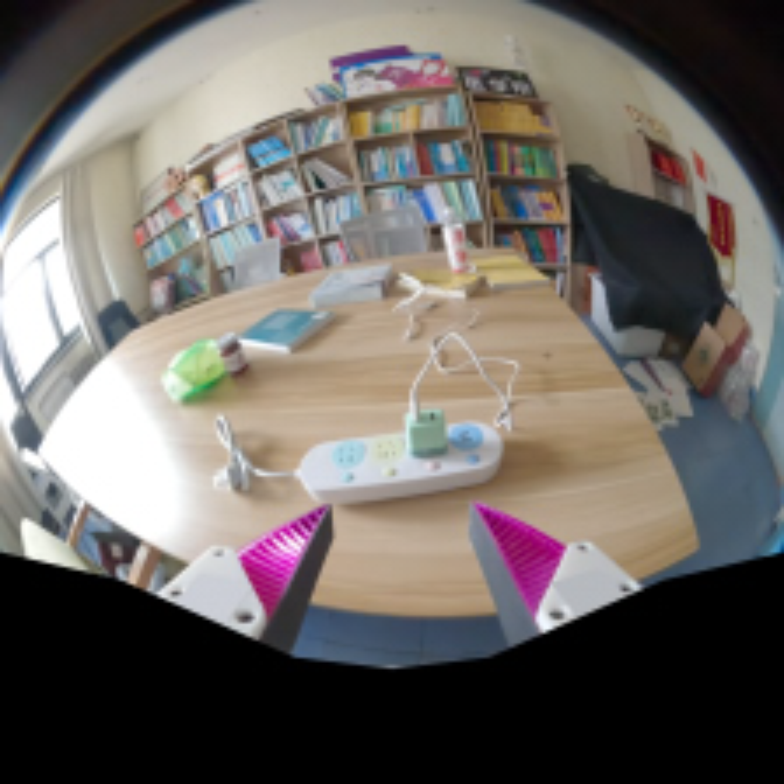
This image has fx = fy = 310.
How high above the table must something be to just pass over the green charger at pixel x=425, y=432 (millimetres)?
81 millimeters
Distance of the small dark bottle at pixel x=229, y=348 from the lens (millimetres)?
622 millimeters
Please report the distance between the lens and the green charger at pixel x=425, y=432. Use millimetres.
326 millimeters
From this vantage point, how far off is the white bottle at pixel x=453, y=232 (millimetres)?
781 millimeters
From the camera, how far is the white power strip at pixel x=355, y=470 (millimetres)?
342 millimeters
